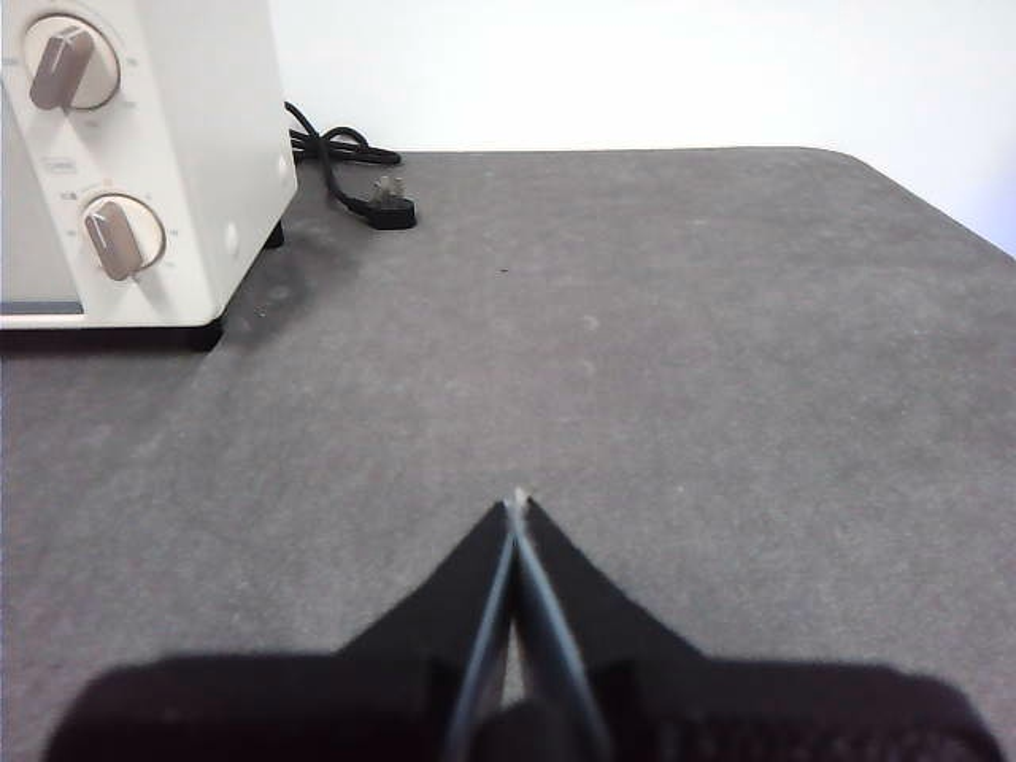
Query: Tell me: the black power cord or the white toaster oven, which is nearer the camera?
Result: white toaster oven
